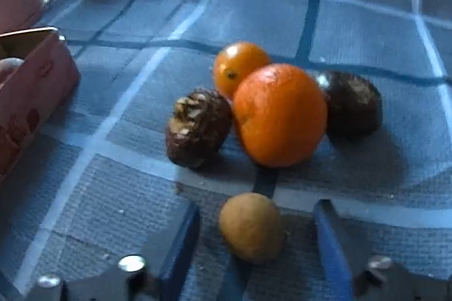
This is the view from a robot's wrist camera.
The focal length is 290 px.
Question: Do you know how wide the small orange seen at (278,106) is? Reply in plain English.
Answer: 4.1 cm wide.

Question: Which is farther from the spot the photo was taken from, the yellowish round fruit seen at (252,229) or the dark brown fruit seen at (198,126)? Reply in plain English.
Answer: The dark brown fruit is deeper.

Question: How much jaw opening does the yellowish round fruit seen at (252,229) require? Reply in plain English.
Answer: About 2.3 cm across.

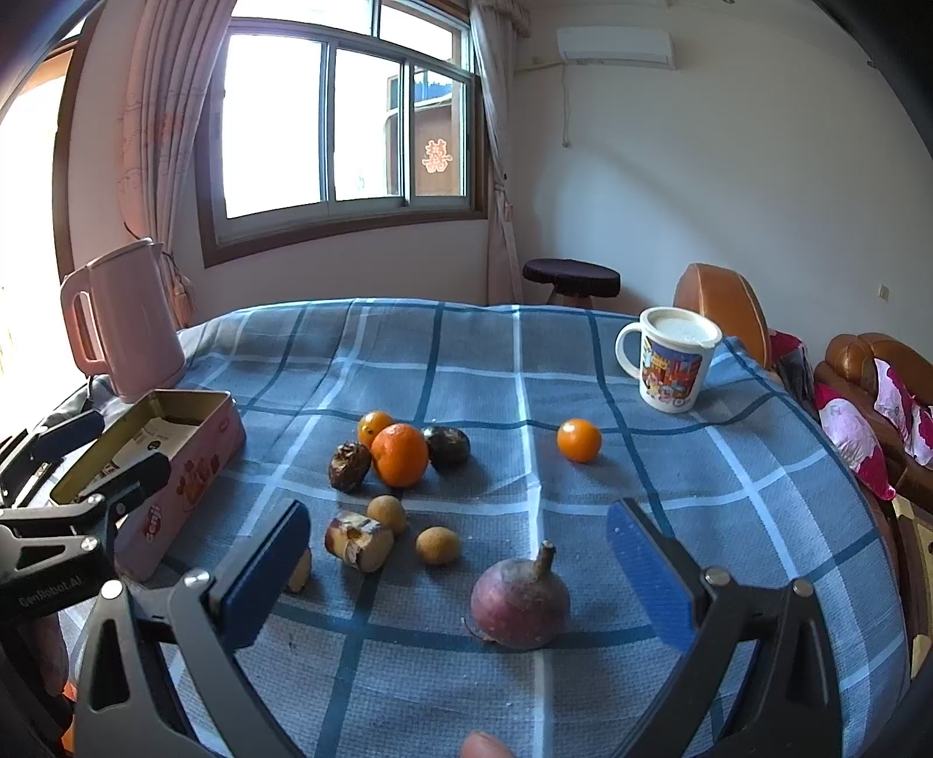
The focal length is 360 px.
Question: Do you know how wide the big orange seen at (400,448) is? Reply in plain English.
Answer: 4.2 cm wide.

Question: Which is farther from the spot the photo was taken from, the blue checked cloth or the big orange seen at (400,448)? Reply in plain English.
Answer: The big orange is deeper.

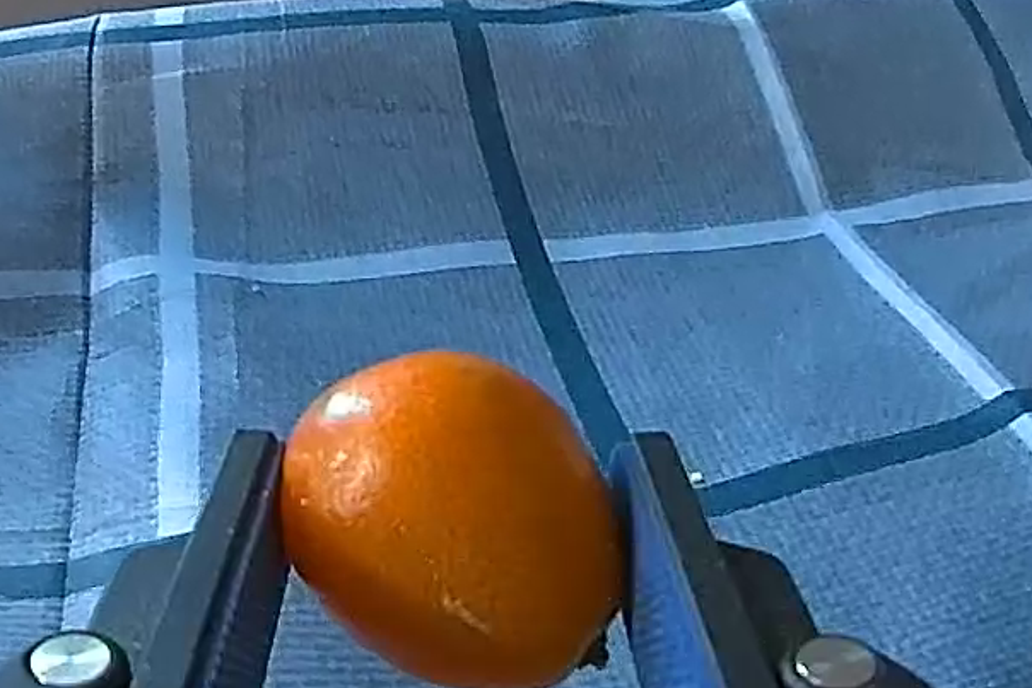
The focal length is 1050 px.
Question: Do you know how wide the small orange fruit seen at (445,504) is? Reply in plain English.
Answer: 3.9 cm wide.

